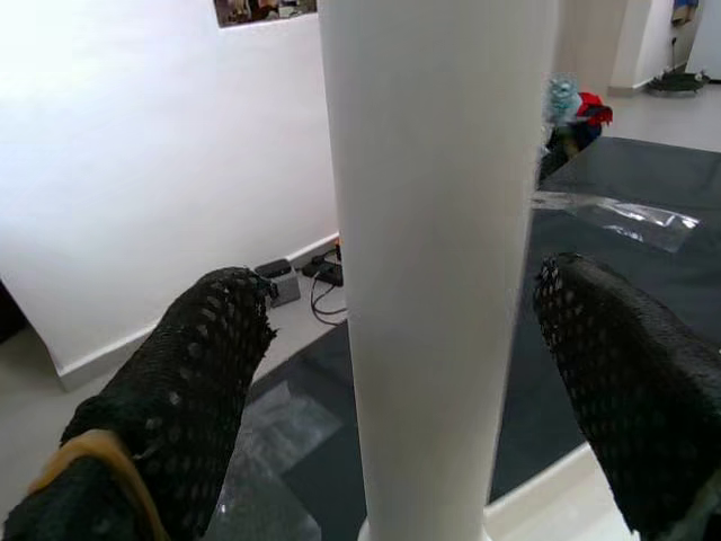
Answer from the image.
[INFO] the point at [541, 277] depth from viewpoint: 9.5 centimeters
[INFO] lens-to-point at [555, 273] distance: 8.9 centimeters
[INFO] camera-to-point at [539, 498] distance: 20.1 centimeters
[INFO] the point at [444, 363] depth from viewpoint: 9.1 centimeters
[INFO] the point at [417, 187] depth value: 7.7 centimeters
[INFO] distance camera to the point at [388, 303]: 8.8 centimeters
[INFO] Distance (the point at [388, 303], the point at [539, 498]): 16.7 centimeters
